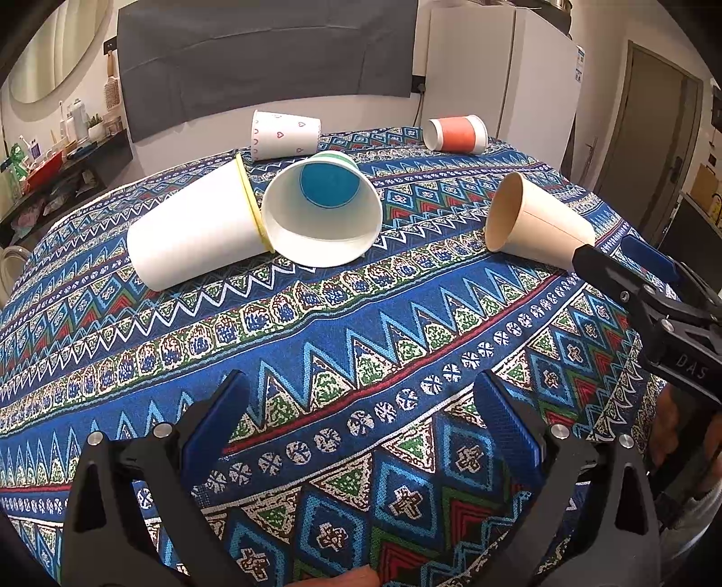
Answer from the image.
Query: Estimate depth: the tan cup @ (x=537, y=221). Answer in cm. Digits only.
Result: 16.4
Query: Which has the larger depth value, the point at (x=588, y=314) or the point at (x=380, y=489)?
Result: point at (x=588, y=314)
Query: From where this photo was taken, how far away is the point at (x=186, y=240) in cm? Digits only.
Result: 13.5
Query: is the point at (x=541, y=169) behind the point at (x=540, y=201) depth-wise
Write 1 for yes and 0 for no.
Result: 1
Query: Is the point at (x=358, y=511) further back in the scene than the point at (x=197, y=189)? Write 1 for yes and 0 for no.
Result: 0
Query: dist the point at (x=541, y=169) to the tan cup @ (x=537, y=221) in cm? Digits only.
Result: 39.4
